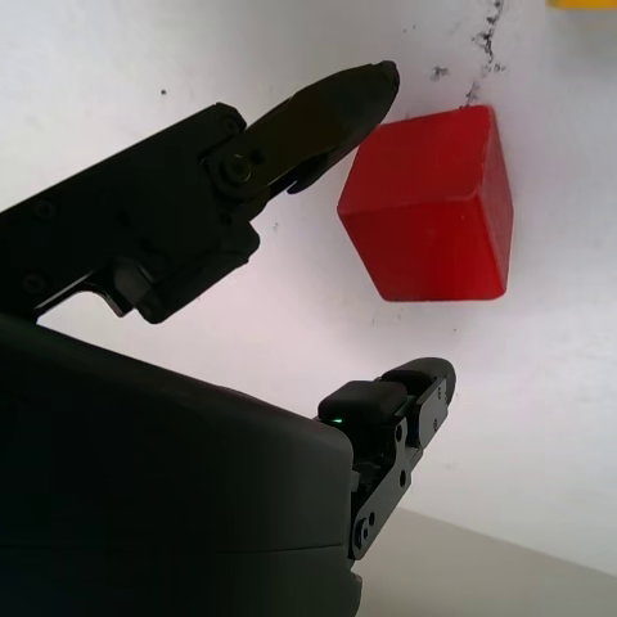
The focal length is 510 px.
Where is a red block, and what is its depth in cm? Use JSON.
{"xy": [431, 205], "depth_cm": 15.6}
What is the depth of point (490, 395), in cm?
34.4
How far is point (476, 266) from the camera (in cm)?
17.1
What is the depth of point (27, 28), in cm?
21.1
